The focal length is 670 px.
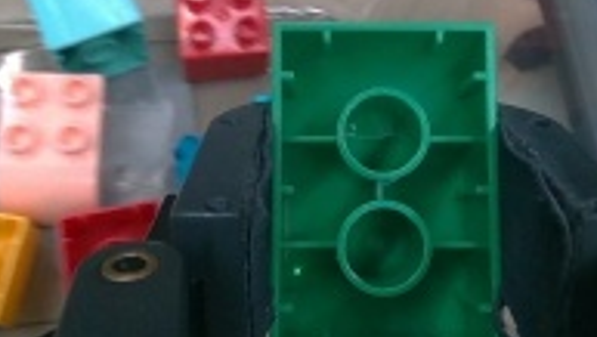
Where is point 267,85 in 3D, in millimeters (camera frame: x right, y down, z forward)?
(-12, -32, 257)

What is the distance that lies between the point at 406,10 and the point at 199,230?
219 mm

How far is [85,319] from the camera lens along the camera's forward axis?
6.6 cm

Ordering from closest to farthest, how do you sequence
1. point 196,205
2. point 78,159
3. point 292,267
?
point 196,205
point 292,267
point 78,159

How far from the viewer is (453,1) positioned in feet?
0.923

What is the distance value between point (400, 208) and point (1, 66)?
20.1cm

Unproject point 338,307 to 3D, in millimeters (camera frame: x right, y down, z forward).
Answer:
(6, 21, 102)

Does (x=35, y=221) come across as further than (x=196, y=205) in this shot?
Yes

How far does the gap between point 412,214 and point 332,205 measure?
0.51 inches

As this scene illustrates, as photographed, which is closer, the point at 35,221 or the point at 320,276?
the point at 320,276

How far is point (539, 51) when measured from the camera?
0.264 m

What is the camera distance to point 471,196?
100 mm

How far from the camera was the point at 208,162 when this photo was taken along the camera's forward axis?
0.090 metres

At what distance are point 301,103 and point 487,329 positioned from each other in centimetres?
4.3

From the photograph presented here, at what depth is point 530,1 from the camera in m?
0.286

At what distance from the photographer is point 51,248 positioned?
22.3 cm

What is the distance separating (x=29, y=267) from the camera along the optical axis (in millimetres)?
217

